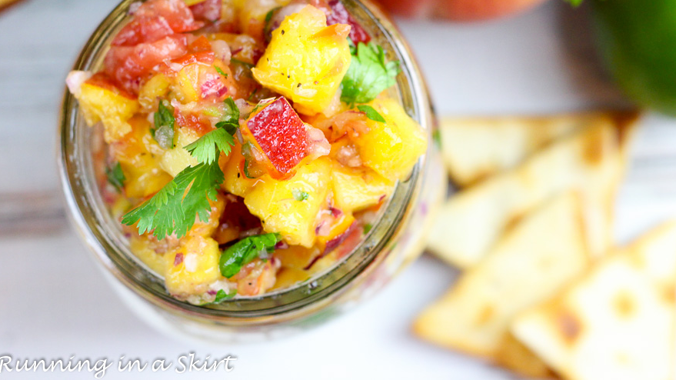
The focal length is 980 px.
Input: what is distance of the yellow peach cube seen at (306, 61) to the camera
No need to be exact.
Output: 19 cm
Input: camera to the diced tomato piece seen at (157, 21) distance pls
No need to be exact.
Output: 20 cm
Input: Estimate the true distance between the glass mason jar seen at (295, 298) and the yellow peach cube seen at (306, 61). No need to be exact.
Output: 5 cm
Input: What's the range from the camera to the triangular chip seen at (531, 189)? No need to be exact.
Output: 29 cm
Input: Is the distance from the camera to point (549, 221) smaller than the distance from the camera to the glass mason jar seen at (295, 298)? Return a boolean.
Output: false
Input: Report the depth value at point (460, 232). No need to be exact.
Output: 28 cm
